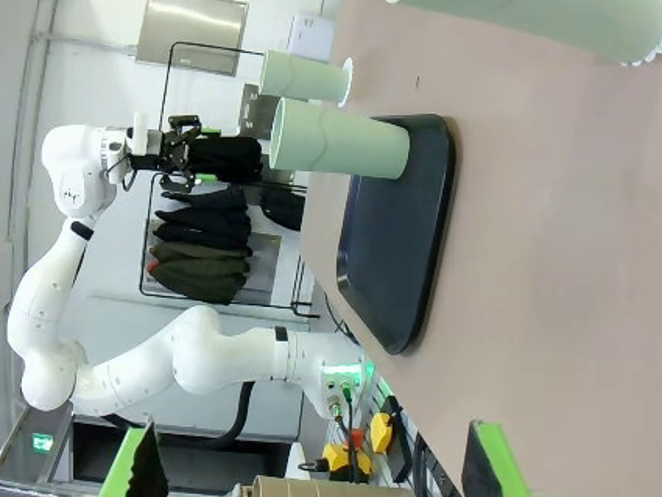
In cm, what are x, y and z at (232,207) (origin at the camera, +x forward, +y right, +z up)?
(427.5, -74.7, 31.3)

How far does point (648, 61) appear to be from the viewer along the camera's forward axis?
0.966 feet

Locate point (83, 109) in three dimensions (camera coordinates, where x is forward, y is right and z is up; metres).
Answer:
(4.006, -1.898, 1.097)

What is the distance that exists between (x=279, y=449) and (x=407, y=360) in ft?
15.86

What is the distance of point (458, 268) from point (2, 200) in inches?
151.97

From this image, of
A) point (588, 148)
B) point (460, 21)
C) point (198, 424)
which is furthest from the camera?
point (198, 424)

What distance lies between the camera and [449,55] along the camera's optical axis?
1.951ft

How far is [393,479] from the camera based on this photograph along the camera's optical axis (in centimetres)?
89.8

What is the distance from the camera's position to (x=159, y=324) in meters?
4.47

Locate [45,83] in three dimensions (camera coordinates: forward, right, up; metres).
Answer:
(3.895, -2.195, 1.319)

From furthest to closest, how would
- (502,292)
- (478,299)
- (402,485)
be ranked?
(402,485)
(478,299)
(502,292)

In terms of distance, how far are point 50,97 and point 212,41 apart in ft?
4.40

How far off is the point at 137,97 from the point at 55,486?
3.06m

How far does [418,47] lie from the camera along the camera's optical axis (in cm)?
69.0

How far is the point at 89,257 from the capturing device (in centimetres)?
422.9

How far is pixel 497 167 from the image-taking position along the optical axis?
1.544 ft

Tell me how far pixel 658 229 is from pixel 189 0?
442.3cm

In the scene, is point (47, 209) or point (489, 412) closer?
point (489, 412)

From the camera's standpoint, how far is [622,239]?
311 millimetres

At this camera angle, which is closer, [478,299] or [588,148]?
[588,148]

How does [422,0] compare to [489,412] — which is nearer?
[422,0]

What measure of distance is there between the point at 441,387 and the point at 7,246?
13.026 ft

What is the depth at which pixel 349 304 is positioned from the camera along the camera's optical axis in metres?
0.79
